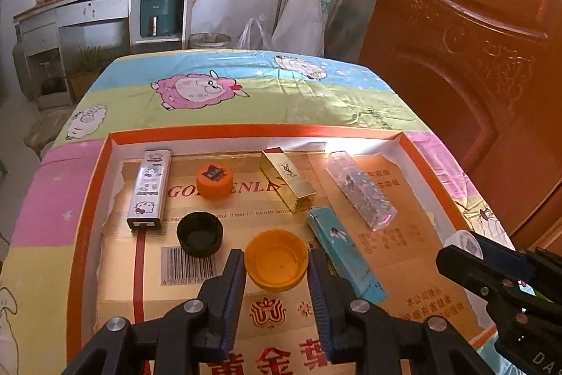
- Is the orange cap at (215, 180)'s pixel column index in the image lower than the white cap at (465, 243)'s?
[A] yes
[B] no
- A
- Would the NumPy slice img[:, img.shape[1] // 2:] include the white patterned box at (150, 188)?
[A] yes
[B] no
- B
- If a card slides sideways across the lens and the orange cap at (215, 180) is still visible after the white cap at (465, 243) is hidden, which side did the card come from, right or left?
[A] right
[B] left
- A
